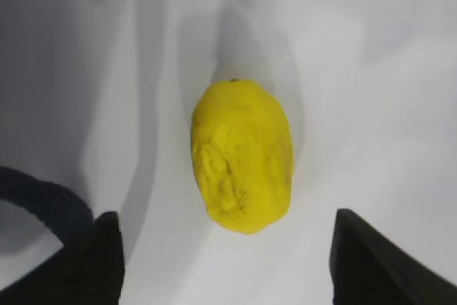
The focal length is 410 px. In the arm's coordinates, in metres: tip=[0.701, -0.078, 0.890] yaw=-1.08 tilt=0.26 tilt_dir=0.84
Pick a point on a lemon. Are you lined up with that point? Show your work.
Lemon: pixel (242, 156)
Going straight down, the gripper lands at: (234, 186)
Gap right in the image ≈ 0.004 m
Gap up in the image ≈ 0.014 m
Image right, in the arm's axes = (cos(yaw), sin(yaw)) = (cos(-1.08), sin(-1.08)) = (0.471, -0.882)
Image up, in the arm's axes = (-sin(yaw), cos(yaw)) = (0.882, 0.471)
Move = gap right × image right + gap up × image up = 0.004 × (0.471, -0.882) + 0.014 × (0.882, 0.471) = (0.014, 0.003) m
Goal = tip + move = (0.701, -0.078) + (0.014, 0.003) = (0.715, -0.075) m
Length of the move = √(0.014² + 0.003²) = 0.014 m
Lined up (within 0.02 m)? 0.014 < 0.02, so yes
